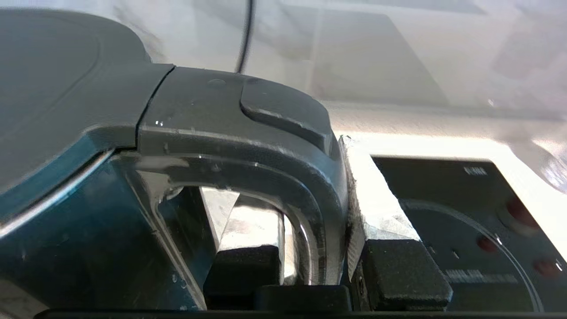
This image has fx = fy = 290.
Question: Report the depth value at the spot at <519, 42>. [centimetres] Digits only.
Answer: 38.8

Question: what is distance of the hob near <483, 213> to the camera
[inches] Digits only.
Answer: 14.3

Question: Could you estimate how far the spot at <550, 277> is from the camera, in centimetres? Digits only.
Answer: 31.3

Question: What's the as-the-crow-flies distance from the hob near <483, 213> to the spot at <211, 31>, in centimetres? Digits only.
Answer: 41.1

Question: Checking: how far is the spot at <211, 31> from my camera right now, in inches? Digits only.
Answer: 13.7

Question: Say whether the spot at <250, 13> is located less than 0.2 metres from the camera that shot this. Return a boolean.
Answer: false

